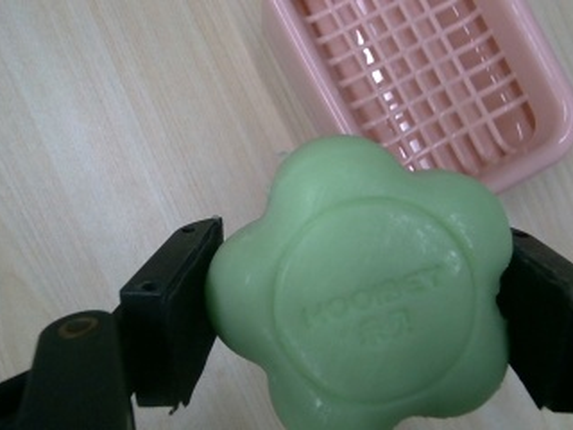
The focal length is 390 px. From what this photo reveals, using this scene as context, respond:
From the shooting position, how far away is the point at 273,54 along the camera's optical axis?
0.169 m

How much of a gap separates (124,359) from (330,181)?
0.146ft

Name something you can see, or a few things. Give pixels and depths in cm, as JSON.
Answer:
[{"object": "pink soap dish", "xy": [421, 85], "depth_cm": 15.3}, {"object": "green soap", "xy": [360, 291], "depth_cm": 6.7}, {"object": "pink tray", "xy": [548, 126], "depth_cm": 13.7}]

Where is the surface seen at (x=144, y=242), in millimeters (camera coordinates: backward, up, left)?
(-169, -12, 60)

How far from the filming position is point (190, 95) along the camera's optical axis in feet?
0.559

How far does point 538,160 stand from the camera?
0.440 feet

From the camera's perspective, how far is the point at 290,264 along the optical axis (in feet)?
0.226

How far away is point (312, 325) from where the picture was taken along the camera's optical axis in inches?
2.70

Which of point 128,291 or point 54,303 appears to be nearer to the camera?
point 128,291

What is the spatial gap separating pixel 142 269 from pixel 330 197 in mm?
38

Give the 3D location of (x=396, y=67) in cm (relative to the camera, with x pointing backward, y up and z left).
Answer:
(-15.4, 5.9, -4.4)

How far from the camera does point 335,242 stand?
0.068 meters

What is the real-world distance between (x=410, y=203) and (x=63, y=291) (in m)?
0.158

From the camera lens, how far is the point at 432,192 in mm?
71

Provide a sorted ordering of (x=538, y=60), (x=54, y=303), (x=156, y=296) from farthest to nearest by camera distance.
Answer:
(x=54, y=303)
(x=538, y=60)
(x=156, y=296)

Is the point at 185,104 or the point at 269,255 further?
the point at 185,104

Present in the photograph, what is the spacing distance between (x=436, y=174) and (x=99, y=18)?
0.166 meters

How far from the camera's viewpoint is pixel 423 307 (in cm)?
6.7
